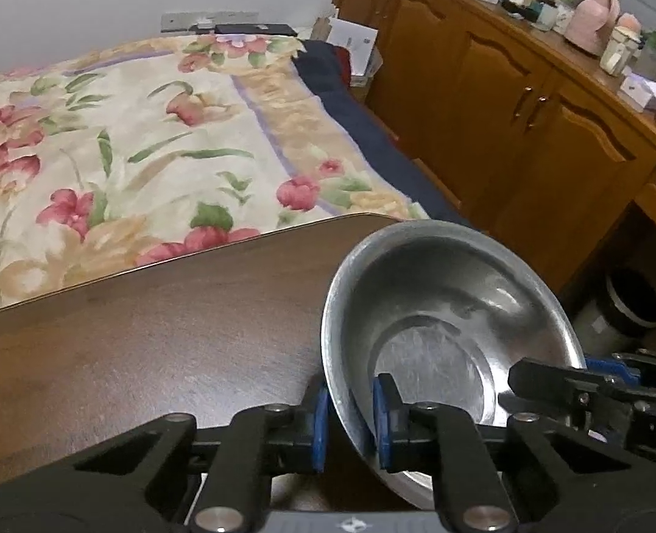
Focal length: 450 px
Input: Point to a floral bedspread, then give the depth in meters.
Output: [78, 144], 0.698 m
Input: At which pixel can you see the stainless steel bowl, and how far away, in meters?
Output: [444, 339], 0.217 m
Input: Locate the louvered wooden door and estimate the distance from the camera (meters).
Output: There isn't a louvered wooden door in this view.
Input: Point to a dark wooden table.
Output: [108, 346]
